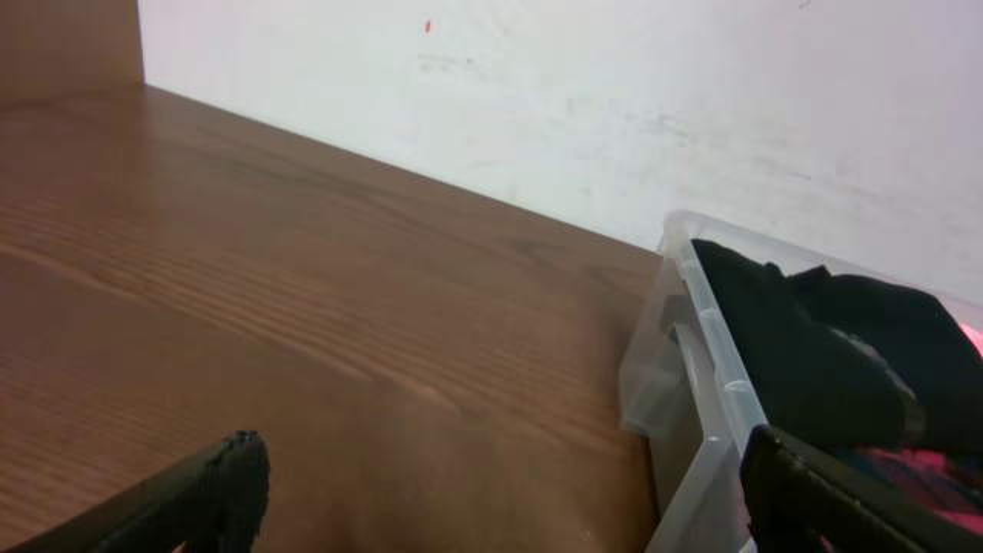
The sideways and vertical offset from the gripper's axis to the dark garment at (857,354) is 7.3 inches to the right and 2.9 inches down.
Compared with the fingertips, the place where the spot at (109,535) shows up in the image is lower.
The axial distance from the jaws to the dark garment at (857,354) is 5.5 inches.
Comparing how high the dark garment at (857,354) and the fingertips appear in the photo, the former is higher.
